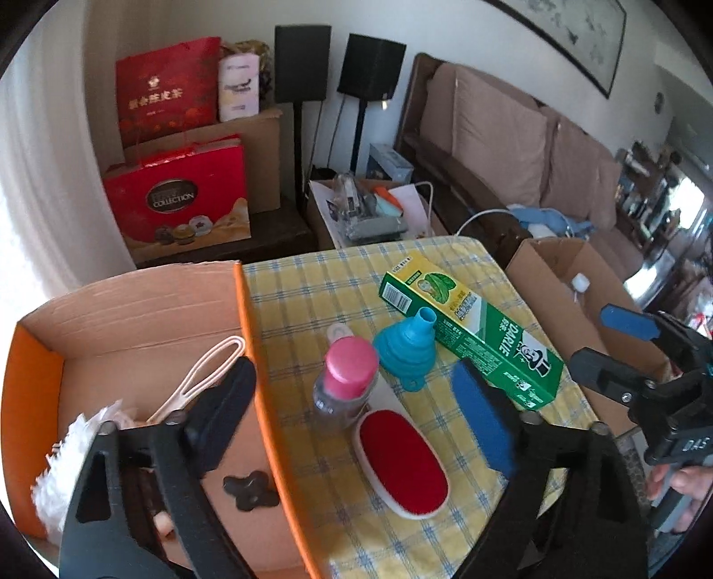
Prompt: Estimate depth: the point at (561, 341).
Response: 305 millimetres

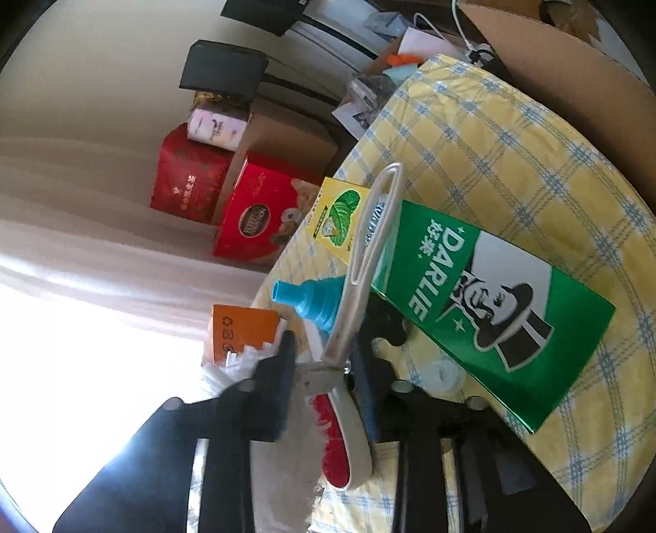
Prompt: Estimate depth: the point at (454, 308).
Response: 100 millimetres

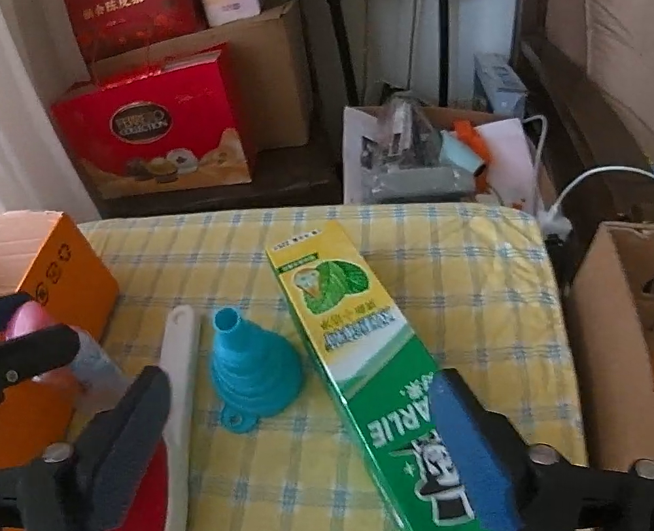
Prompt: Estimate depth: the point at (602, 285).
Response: 239 millimetres

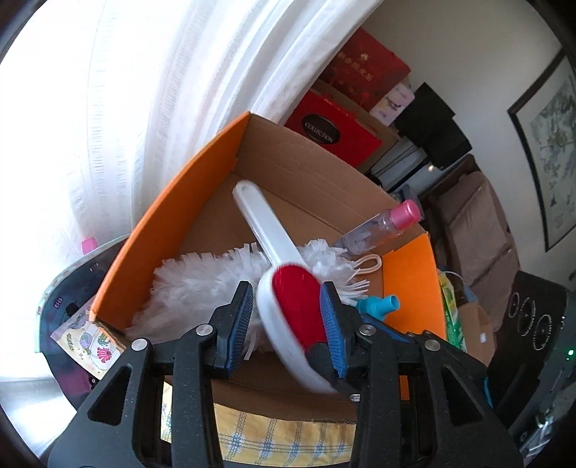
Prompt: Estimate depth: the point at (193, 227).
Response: 213 millimetres

